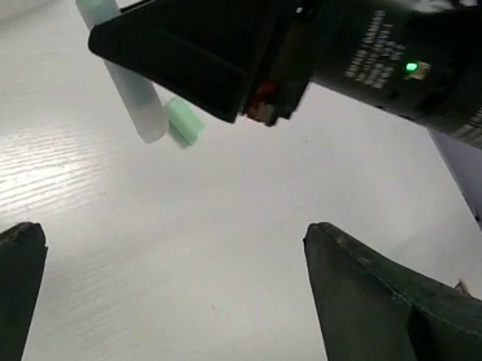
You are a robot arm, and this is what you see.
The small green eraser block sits 13 inches from the gripper's fingertips.
